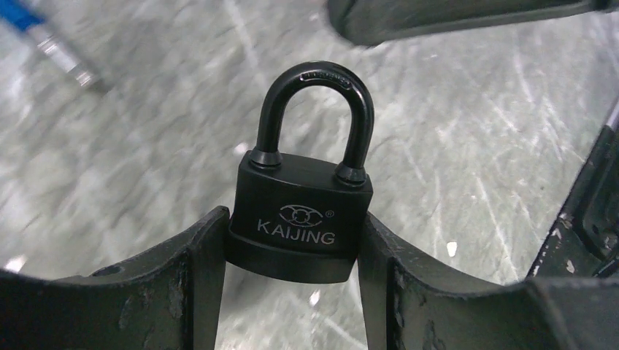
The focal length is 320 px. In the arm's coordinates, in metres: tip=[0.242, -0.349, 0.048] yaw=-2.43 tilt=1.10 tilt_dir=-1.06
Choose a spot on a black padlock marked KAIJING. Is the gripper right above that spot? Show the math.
Black padlock marked KAIJING: at (304, 196)
Where the gripper would land: (295, 213)
Offset right in the picture ≈ -0.009 m, ignoring height (the point only appears right of the landing spot because of the viewpoint)
Offset up in the picture ≈ 0.005 m
Picture right, in the arm's axes = (cos(yaw), sin(yaw)) = (cos(-2.43), sin(-2.43)) = (-0.757, -0.653)
Picture up, in the arm's axes = (-sin(yaw), cos(yaw)) = (0.653, -0.757)
Move = offset right × picture right + offset up × picture up = -0.009 × (-0.757, -0.653) + 0.005 × (0.653, -0.757) = (0.010, 0.002) m
New position = tip + move = (0.242, -0.349) + (0.010, 0.002) = (0.252, -0.347) m
Distance to move = √(0.010² + 0.002²) = 0.010 m
Lined up (within 0.02 m)? 0.010 < 0.02, so yes
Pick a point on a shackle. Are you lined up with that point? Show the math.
Shackle: at (319, 73)
Where the gripper would land: (295, 213)
Offset right in the picture ≈ -0.010 m, ignoring height (the point only appears right of the landing spot because of the viewpoint)
Offset up in the picture ≈ 0.045 m
Picture right, in the arm's axes = (cos(yaw), sin(yaw)) = (cos(-2.43), sin(-2.43)) = (-0.757, -0.653)
Picture up, in the arm's axes = (-sin(yaw), cos(yaw)) = (0.653, -0.757)
Move = offset right × picture right + offset up × picture up = -0.010 × (-0.757, -0.653) + 0.045 × (0.653, -0.757) = (0.037, -0.028) m
New position = tip + move = (0.242, -0.349) + (0.037, -0.028) = (0.279, -0.377) m
Distance to move = √(0.037² + (-0.028)²) = 0.046 m
Lined up (within 0.02 m)? 0.046 ≥ 0.02, so no
